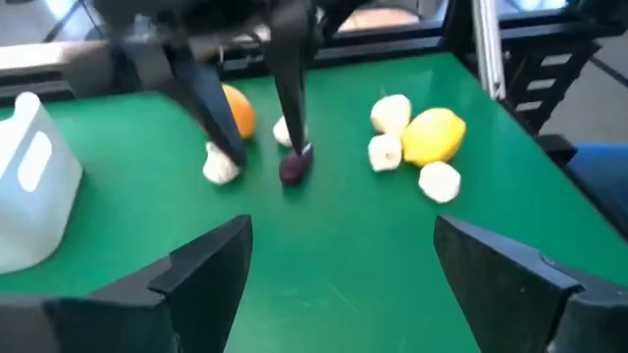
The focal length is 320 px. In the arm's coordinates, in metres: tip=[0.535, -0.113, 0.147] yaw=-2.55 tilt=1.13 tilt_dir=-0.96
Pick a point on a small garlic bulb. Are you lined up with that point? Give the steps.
Small garlic bulb: pixel (221, 167)
Spot straight below the gripper: below the picture
Gap right in the picture ≈ -0.101 m
Gap up in the picture ≈ 0.149 m
Picture right, in the arm's axes = (cos(yaw), sin(yaw)) = (cos(-2.55), sin(-2.55)) = (-0.830, -0.558)
Picture up, in the arm's axes = (-sin(yaw), cos(yaw)) = (0.558, -0.830)
Move = gap right × picture right + gap up × picture up = -0.101 × (-0.830, -0.558) + 0.149 × (0.558, -0.830) = (0.167, -0.067) m
Target = tip + move = (0.535, -0.113) + (0.167, -0.067) = (0.702, -0.180) m
Distance to move = √(0.167² + (-0.067)²) = 0.180 m
Lined up (within 0.02 m)? 0.180 ≥ 0.02, so no
